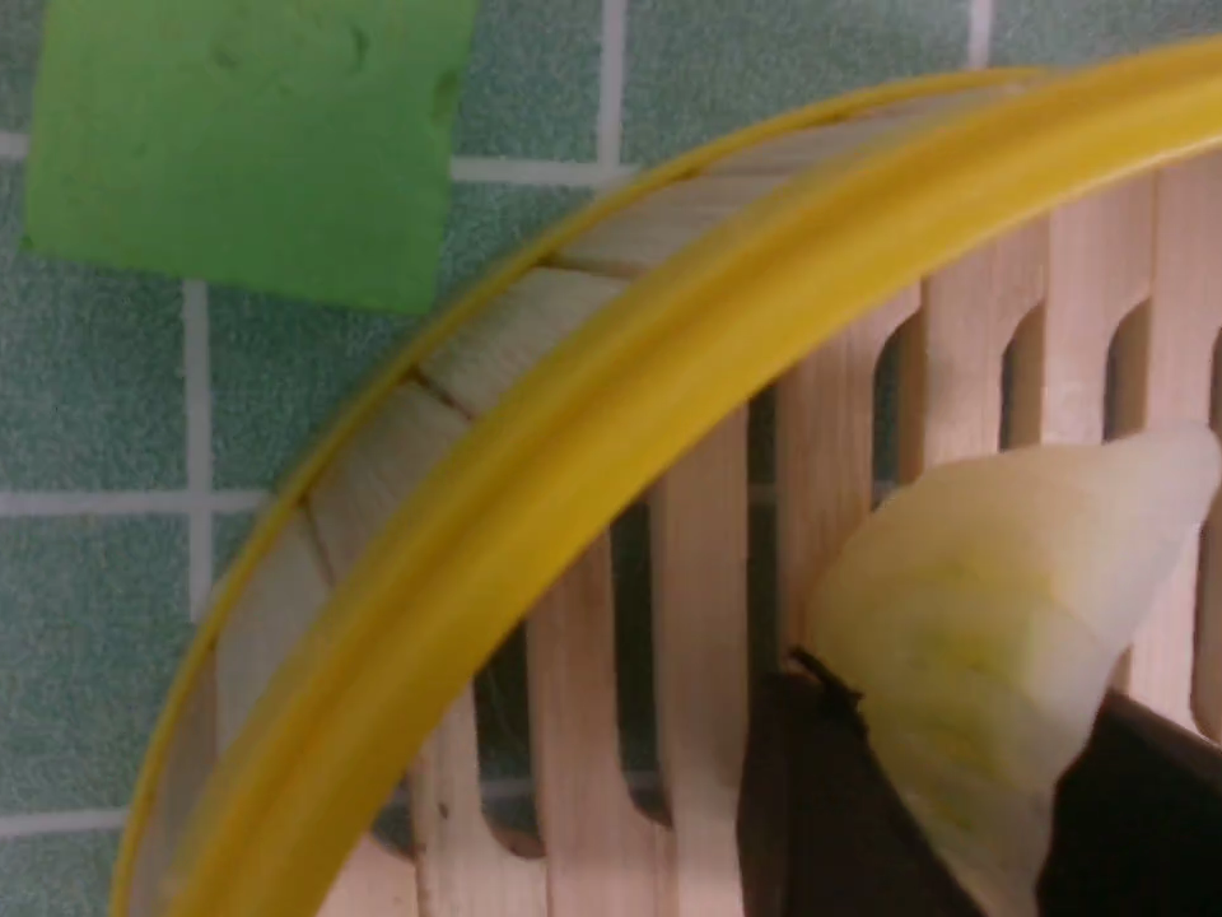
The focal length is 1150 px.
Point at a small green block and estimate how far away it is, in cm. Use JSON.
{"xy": [243, 119], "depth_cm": 9.9}
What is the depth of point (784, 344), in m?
0.079
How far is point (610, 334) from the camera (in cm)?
8.2
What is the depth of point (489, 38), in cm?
13.6
